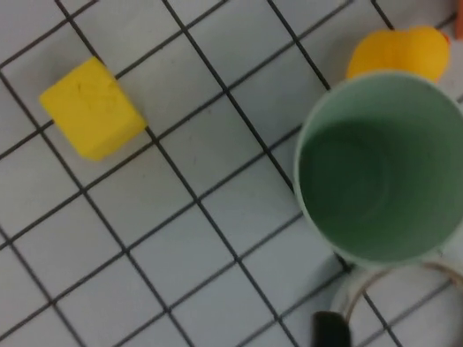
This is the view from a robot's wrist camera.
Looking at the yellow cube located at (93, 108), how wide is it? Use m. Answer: About 0.04 metres.
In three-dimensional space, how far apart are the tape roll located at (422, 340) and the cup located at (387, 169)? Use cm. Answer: About 10 centimetres.
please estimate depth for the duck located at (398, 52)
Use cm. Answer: About 27 centimetres.
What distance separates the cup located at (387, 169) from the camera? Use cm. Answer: About 30 centimetres.
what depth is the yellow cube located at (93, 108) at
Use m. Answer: About 0.28 metres.
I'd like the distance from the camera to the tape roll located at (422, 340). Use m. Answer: About 0.31 metres.
